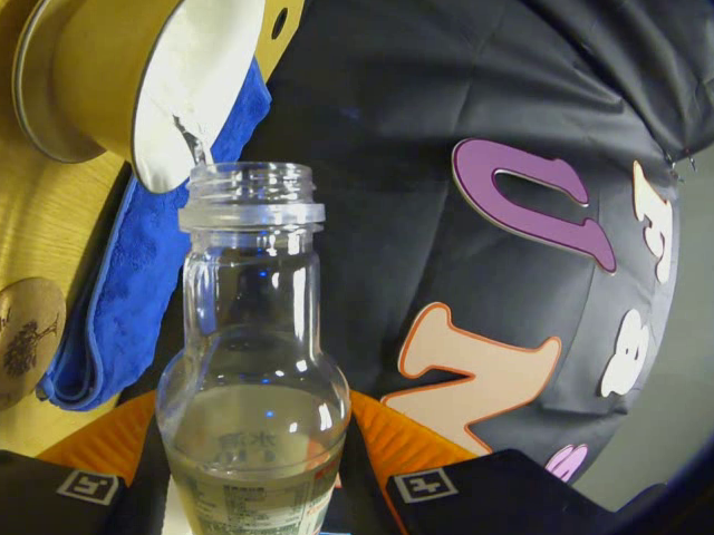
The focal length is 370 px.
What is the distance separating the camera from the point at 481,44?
506 millimetres

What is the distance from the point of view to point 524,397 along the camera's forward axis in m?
0.503

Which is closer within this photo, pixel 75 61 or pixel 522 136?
pixel 75 61

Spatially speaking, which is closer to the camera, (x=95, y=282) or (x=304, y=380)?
(x=304, y=380)

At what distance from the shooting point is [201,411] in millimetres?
82

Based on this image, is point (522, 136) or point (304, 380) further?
point (522, 136)

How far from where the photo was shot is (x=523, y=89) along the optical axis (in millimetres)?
552

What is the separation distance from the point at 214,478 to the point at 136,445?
0.089ft

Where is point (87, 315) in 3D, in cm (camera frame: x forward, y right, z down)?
(19.2, -18.1, 4.5)

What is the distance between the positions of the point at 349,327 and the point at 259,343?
380mm

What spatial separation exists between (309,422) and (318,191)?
1.472 feet

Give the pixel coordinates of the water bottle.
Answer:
[252,377]

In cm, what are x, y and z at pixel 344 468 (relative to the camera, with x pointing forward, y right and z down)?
(9.8, 0.1, 7.3)

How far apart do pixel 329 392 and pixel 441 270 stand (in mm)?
429

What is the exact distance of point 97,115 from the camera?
6.7 centimetres

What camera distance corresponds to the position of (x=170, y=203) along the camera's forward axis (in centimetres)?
25.0

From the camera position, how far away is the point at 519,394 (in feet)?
1.641

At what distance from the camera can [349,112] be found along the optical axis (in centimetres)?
54.3
